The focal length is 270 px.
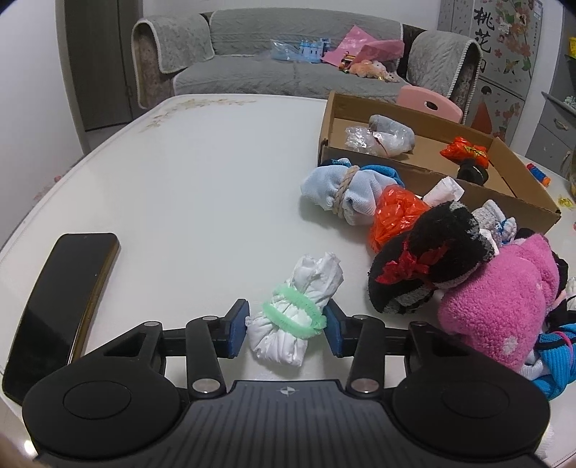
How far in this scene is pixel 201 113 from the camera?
418 mm

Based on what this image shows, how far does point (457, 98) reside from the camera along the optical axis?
2.904 ft

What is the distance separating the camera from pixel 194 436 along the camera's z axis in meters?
0.04

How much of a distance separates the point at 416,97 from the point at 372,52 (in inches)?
18.19

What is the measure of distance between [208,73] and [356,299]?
1244 millimetres

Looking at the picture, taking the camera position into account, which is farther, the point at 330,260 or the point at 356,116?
the point at 356,116

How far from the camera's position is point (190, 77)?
100.4cm

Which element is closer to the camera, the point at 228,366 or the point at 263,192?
the point at 228,366

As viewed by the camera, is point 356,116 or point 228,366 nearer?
point 228,366

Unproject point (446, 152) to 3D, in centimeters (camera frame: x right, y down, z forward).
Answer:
(24.0, -13.9, 33.7)

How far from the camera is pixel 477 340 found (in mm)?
107

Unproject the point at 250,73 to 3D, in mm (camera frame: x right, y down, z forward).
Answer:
(-161, -753, 1007)

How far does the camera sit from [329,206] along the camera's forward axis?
21.1 cm

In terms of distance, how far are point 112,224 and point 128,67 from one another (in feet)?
6.47

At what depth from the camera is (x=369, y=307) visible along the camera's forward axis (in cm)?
17.5

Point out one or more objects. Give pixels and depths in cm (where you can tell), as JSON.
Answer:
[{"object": "table", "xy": [198, 180], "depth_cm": 27.0}, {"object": "green band", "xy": [293, 319]}]

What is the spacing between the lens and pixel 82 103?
1.50 metres

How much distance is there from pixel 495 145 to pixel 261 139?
406mm
